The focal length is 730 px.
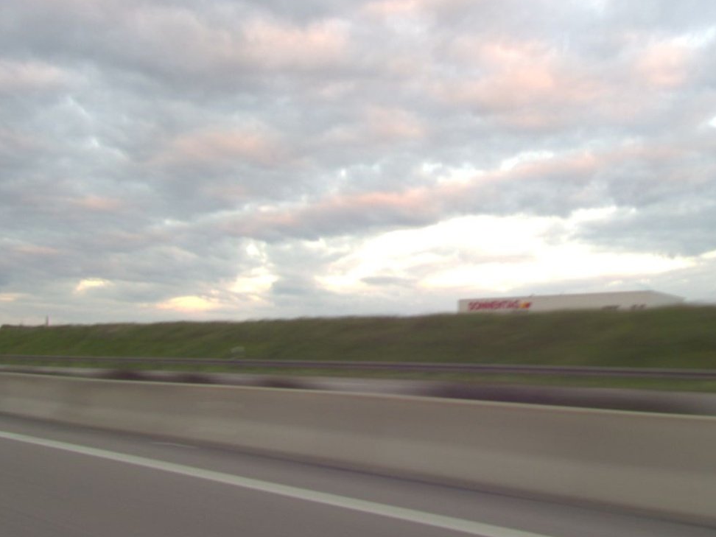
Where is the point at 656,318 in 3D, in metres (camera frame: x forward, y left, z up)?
(31.94, -13.31, -2.16)

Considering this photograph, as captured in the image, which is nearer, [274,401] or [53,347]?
[274,401]

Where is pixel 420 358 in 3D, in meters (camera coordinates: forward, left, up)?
(37.68, -3.28, -4.54)

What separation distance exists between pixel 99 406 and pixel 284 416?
486cm

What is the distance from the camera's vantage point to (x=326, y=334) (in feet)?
149

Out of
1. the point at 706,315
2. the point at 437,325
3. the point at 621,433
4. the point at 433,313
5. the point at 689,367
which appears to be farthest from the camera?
the point at 433,313

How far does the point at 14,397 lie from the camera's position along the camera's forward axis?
15179 millimetres

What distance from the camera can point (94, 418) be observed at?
12577 millimetres

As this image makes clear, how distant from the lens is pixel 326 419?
8.73m

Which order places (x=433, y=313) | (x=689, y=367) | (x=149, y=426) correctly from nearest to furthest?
(x=149, y=426), (x=689, y=367), (x=433, y=313)

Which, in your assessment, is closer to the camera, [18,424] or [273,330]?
[18,424]

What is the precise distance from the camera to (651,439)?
19.6ft

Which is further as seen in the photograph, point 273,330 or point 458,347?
point 273,330

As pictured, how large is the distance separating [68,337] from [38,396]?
5771 cm

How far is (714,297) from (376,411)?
28046 millimetres

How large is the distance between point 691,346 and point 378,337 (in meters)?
17.8

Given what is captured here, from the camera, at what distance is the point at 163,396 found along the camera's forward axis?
1131 centimetres

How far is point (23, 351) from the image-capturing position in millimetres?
71917

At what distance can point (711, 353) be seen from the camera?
28303 millimetres

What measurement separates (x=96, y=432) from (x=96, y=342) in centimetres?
5460

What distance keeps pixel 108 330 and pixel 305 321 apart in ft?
76.9

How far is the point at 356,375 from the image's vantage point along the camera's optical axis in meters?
35.3

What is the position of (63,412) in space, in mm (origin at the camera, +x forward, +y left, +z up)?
(13445, 5307, -2544)
